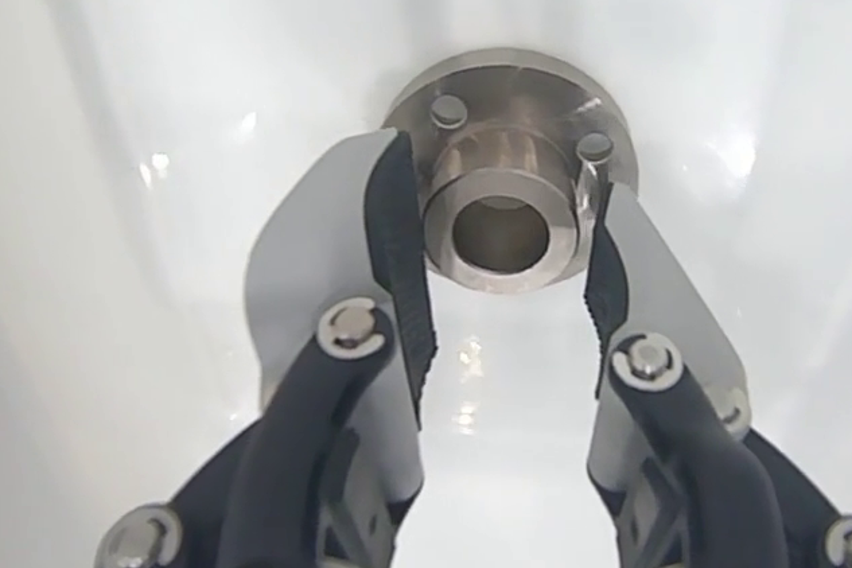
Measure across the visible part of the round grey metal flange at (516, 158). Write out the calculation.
Physical span ≈ 4.8 cm
Edge pixels: (481, 50), (556, 280)
Span in pixels = √((556 − 481)² + (280 − 50)²) = 242 px
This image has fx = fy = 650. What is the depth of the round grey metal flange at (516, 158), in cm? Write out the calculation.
Depth = focal length × physical span / span in pixels = 650 × 4.8 / 242 = 12.9 cm
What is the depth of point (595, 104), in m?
0.13
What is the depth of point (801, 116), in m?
0.13
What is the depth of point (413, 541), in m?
0.23
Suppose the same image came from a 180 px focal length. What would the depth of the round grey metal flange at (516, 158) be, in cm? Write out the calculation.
Depth = focal length × physical span / span in pixels = 180 × 4.8 / 242 = 3.6 cm
